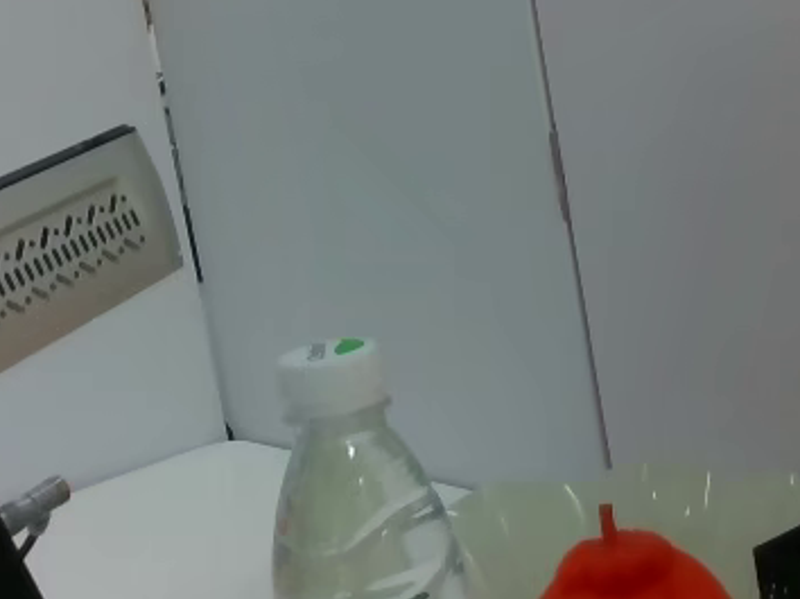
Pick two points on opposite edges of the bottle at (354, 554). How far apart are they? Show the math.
Real span ≈ 5.6 cm
Edge pixels: (271, 567), (452, 539)
Apparent span = sqrt((452 - 271)^2 + (567 - 539)^2) = 183 px
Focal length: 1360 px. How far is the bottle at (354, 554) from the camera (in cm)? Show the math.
Depth = focal length * real span / apparent span = 1360 * 5.6 / 183 = 41.6 cm
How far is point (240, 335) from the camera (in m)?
1.005
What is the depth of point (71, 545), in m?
0.856
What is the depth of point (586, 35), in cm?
67.0
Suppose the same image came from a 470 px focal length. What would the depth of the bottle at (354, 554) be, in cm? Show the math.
Depth = focal length * real span / apparent span = 470 * 5.6 / 183 = 14.4 cm
